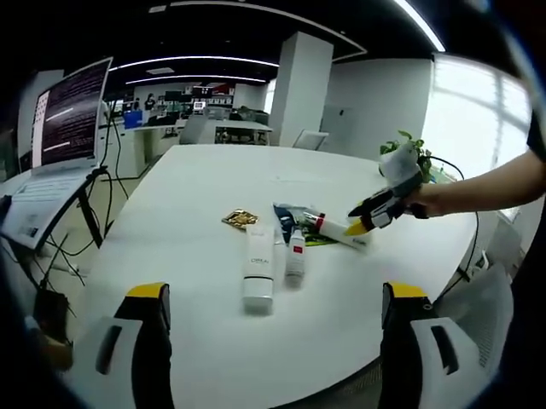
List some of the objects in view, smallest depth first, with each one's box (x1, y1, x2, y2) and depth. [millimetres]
- small white bottle: [285, 228, 305, 285]; 253 mm
- gold foil packet: [222, 209, 258, 230]; 396 mm
- dark blue packet: [273, 204, 296, 245]; 412 mm
- green potted plant: [380, 130, 432, 182]; 792 mm
- gray chair: [293, 130, 329, 151]; 1359 mm
- gray chair: [179, 115, 207, 145]; 1829 mm

